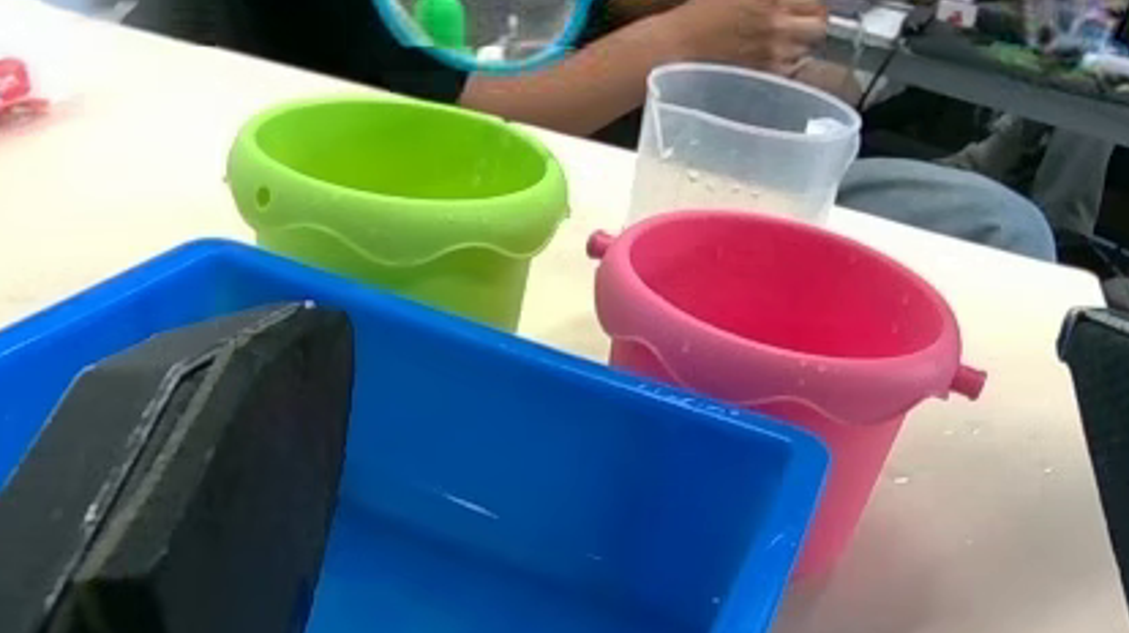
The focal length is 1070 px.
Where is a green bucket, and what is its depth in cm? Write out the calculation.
Location: (320, 195)
Edges: (242, 136), (549, 241)
Size in pixels = √((549 - 242)² + (241 - 136)²) = 324 px
Real size ≈ 10.6 cm
Distance from the camera = focal length × real size / size in pixels = 1070 × 10.6 / 324 = 35.0 cm
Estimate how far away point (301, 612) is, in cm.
8.4
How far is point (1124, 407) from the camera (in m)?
0.088
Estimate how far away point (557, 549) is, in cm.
30.0
